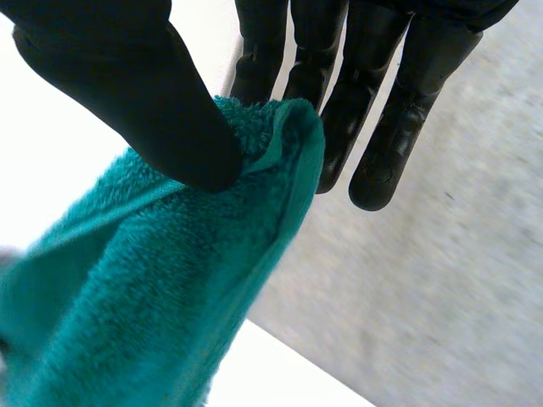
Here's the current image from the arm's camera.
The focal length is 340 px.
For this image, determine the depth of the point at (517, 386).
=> 529 millimeters
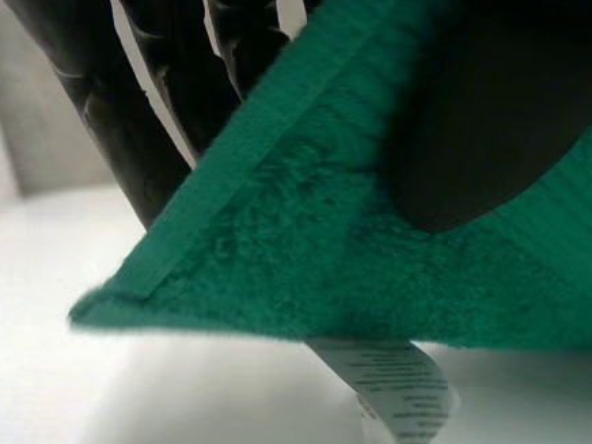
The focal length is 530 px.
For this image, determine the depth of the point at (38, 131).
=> 650 millimeters
